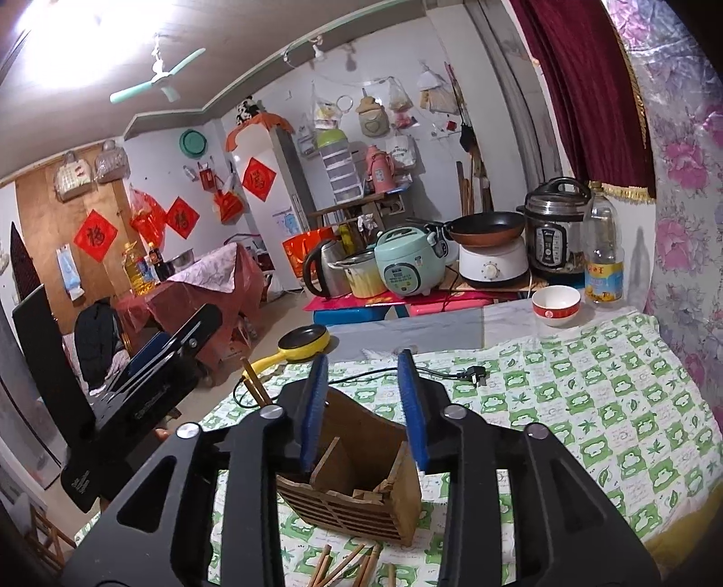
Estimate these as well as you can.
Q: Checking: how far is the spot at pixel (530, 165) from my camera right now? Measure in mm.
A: 1655 mm, roughly.
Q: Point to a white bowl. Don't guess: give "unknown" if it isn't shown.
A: (556, 305)
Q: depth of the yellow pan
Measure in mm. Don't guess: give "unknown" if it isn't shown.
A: About 754 mm.
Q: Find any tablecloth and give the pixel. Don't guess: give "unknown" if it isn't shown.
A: (587, 406)
